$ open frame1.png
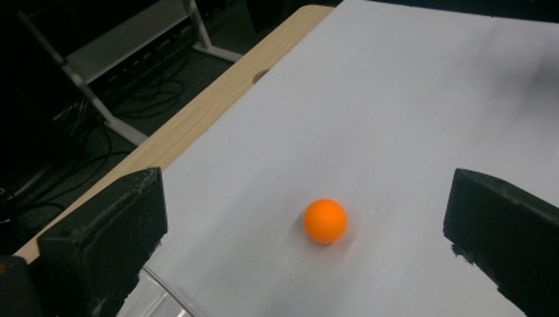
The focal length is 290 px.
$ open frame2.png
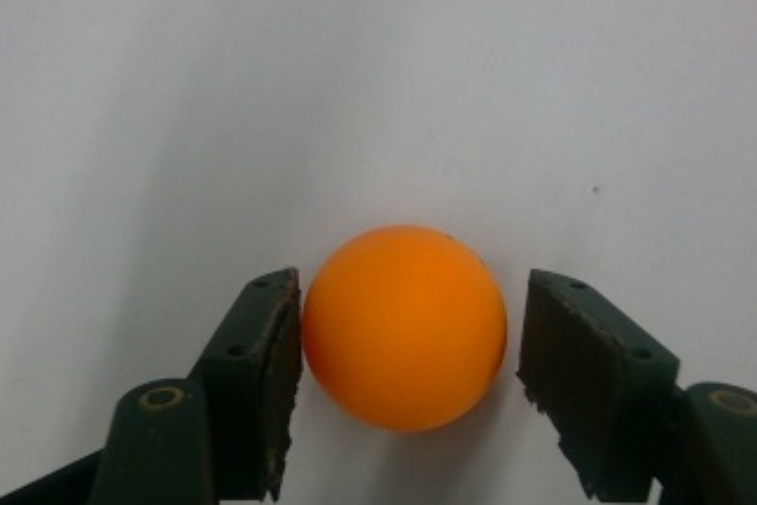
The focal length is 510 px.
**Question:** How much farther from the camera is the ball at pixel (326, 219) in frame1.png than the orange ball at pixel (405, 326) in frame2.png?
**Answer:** 17.1 cm

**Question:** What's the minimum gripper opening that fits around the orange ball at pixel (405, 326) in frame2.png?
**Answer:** 3.6 cm

